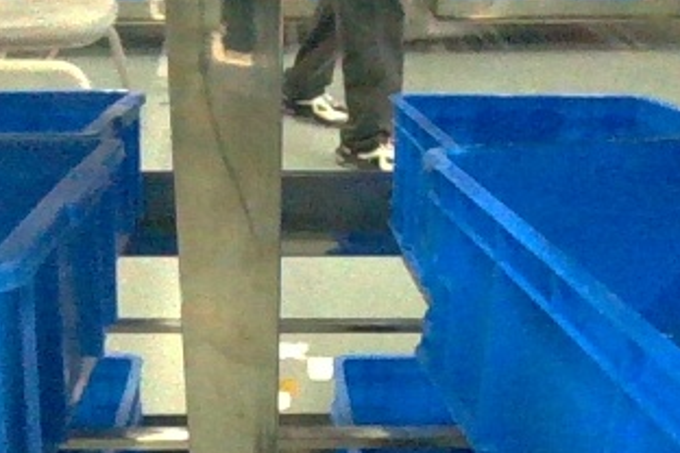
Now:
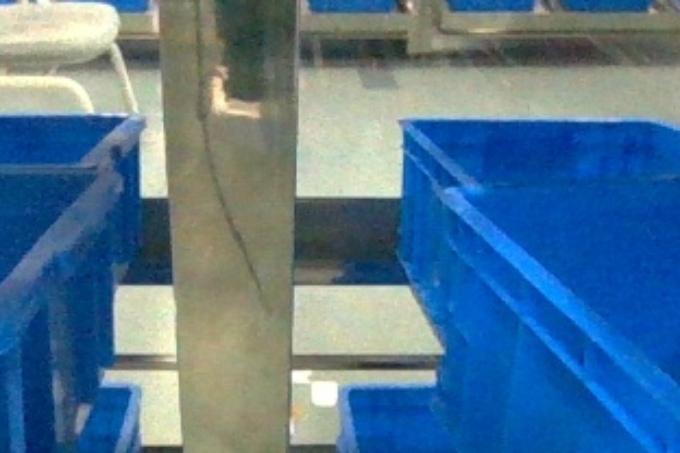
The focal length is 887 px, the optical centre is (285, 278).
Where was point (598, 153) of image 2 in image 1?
[583, 127]
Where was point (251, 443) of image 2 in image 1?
[245, 351]
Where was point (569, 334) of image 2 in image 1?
[538, 272]
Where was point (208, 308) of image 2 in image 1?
[206, 224]
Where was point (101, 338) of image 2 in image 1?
[105, 295]
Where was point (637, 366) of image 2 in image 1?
[595, 294]
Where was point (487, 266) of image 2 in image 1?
[467, 218]
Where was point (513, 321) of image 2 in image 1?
[490, 266]
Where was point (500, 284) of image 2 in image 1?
[478, 233]
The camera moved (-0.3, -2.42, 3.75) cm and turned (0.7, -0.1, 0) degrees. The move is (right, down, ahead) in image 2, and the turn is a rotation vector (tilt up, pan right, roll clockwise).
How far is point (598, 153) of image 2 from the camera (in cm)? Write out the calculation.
Same point in image 1: (583, 127)
Lens distortion: small
Corrected for the turn = (583, 127) rotated by (-0.7, 0.1, 0) degrees = (584, 138)
Parallax in y = 138 - 153 = -15 px
Pixels from centre = 138 - 278 = -140 px
Depth = (focal length × move down - pixels from centre × move ahead) / parallax = (887 × (-2.42) - (-140) × 3.75) / (-15) = (-2146.54 - (-525)) / (-15) = -1621.54 / (-15) = 108.1 cm
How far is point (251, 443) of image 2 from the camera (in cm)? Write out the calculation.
Same point in image 1: (245, 351)
Lens distortion: small
Corrected for the turn = (245, 351) rotated by (-0.7, 0.1, 0) degrees = (247, 362)
Parallax in y = 362 - 443 = -81 px
Pixels from centre = 362 - 278 = 84 px
Depth = (focal length × move down - pixels from centre × move ahead) / parallax = (887 × (-2.42) - 84 × 3.75) / (-81) = (-2146.54 - 315) / (-81) = -2461.54 / (-81) = 30.4 cm
